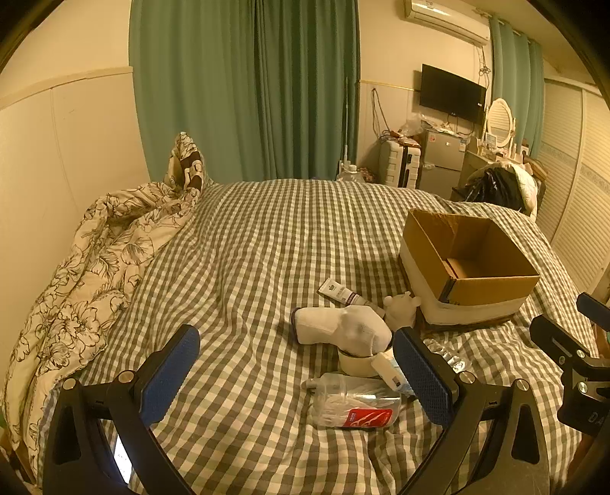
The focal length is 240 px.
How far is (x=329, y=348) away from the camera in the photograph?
298 millimetres
